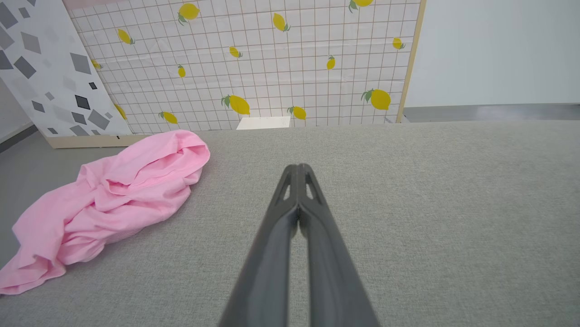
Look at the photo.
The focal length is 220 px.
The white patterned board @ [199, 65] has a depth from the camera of 85 cm.
